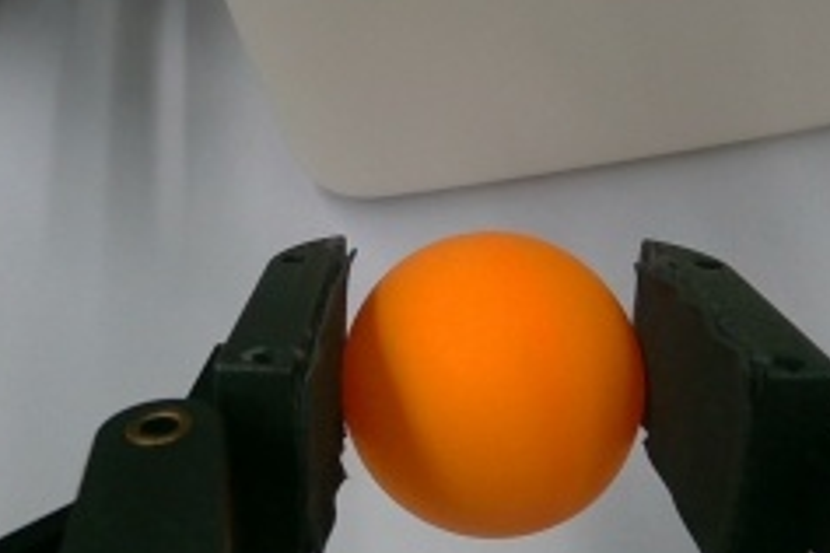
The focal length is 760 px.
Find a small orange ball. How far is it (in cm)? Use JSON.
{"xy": [492, 351], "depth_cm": 7.4}
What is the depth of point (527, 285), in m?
0.079
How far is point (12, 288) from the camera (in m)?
0.279
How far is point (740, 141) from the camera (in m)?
0.290
